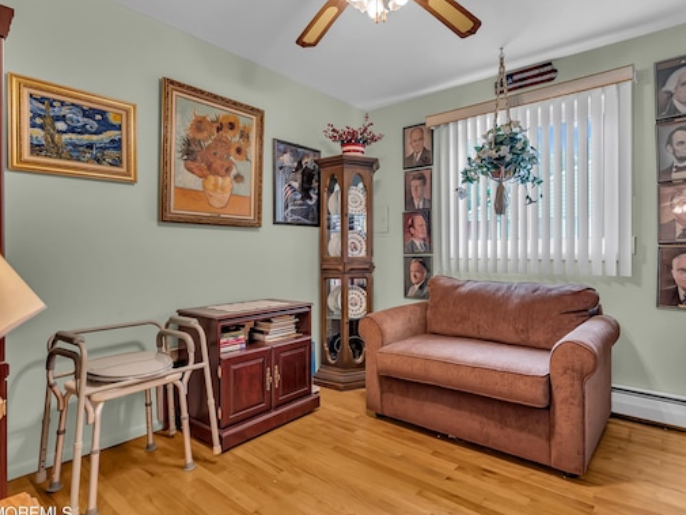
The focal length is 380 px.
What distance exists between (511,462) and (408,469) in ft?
1.83

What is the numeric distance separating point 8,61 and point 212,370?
73.2 inches

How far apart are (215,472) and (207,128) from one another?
6.88ft

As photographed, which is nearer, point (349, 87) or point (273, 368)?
point (273, 368)

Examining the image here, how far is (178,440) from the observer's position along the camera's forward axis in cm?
241

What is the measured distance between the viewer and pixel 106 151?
89.6 inches

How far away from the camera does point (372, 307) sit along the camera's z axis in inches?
139

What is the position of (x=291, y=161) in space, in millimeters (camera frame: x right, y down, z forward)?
(-423, -814, 3258)

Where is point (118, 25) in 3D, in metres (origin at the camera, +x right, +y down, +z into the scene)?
(-1.29, -1.35, 2.30)

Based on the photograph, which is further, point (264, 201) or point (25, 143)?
point (264, 201)

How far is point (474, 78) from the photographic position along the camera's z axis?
3118 millimetres

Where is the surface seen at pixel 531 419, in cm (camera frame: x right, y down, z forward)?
(97, 83, 193)

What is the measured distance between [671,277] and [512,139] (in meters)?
1.35

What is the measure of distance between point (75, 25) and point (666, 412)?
4141 mm

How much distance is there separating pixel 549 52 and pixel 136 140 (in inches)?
113

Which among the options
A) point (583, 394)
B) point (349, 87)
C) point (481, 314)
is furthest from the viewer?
point (349, 87)

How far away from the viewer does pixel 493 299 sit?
8.65 feet

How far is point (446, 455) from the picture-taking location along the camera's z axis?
6.92ft

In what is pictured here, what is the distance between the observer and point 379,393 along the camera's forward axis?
8.37 feet

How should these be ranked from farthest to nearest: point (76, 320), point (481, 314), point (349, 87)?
point (349, 87), point (481, 314), point (76, 320)

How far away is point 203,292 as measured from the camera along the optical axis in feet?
8.96

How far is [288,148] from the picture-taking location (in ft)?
10.6

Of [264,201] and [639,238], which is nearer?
[639,238]
